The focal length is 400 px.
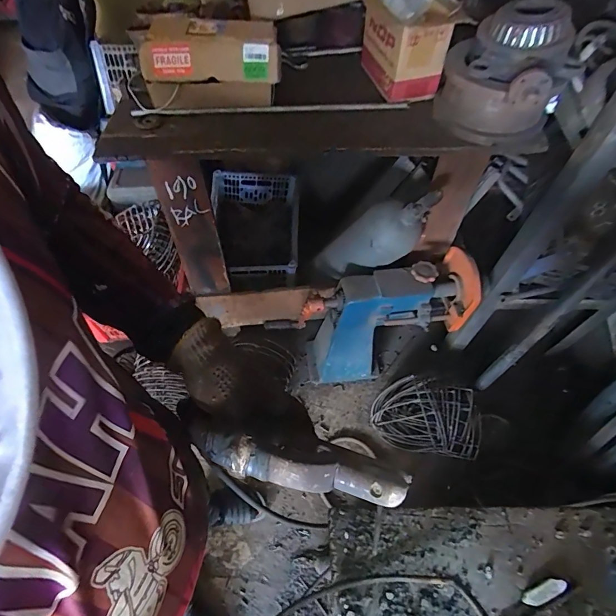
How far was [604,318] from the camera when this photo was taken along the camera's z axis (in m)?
1.336

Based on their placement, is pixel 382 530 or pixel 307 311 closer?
pixel 382 530

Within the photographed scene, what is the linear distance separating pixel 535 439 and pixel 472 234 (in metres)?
0.666

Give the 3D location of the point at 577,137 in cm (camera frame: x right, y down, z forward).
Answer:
(54.0, -33.9, 88.9)

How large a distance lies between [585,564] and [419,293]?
29.57 inches

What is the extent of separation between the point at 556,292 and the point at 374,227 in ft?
1.825

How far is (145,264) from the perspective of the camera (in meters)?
0.375

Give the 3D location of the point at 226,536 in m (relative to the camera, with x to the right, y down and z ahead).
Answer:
(-0.232, 0.648, 1.049)

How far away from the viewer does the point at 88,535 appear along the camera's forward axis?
206 millimetres

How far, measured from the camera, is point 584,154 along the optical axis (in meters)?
0.884

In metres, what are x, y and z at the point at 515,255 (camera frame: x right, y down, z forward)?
(0.526, -0.129, 1.086)

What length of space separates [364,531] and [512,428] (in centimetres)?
112.7

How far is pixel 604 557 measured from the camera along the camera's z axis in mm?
342

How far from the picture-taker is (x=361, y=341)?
1219 mm

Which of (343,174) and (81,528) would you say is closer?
(81,528)

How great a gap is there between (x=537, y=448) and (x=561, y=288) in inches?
18.76

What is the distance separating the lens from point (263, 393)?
35.5cm

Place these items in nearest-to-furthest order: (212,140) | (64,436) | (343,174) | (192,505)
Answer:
(64,436)
(192,505)
(212,140)
(343,174)

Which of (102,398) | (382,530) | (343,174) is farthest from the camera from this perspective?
(343,174)

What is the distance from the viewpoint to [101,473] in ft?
0.724

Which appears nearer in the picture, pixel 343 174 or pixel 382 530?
pixel 382 530

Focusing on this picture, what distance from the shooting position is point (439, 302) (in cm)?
116.0

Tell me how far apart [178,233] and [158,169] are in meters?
0.182
